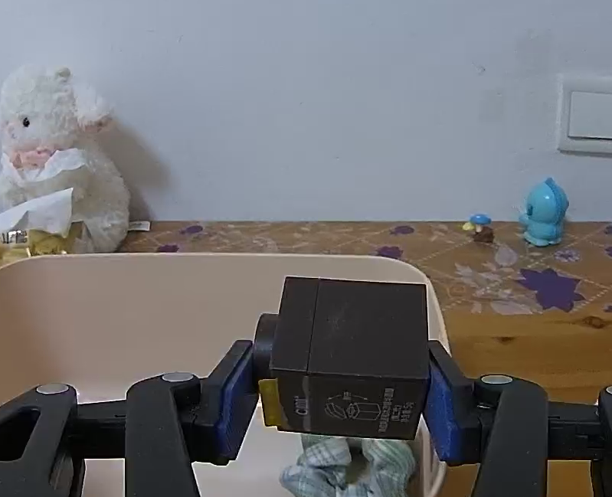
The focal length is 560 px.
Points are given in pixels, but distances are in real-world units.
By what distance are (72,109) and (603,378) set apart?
0.55 meters

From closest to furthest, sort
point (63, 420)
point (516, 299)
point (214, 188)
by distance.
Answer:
point (63, 420) < point (516, 299) < point (214, 188)

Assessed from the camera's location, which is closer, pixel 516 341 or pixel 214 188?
pixel 516 341

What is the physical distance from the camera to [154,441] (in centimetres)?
7.8

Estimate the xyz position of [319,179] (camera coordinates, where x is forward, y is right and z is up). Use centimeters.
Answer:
(63.1, 1.5, 7.6)

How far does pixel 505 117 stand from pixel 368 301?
0.50m

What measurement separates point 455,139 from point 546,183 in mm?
108

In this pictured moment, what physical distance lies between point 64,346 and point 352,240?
32.7 cm

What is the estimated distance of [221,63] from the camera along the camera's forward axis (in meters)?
0.59

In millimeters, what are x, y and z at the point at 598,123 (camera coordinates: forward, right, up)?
(543, 310, 131)

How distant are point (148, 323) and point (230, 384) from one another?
27.2cm

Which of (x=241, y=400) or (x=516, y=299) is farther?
(x=516, y=299)

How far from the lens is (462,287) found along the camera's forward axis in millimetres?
502

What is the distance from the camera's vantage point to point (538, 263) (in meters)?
0.52

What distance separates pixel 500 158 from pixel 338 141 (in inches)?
6.90

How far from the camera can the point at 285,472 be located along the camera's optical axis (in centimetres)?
29.8

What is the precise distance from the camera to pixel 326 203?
0.64 m

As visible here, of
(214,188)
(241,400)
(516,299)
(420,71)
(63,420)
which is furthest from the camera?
(214,188)

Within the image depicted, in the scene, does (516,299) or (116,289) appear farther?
(516,299)

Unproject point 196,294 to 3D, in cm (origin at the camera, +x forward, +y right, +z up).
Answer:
(35.2, -6.8, -2.9)

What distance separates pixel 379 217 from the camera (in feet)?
2.09

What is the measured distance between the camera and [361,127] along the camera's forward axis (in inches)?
23.48

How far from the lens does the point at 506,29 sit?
0.52 m
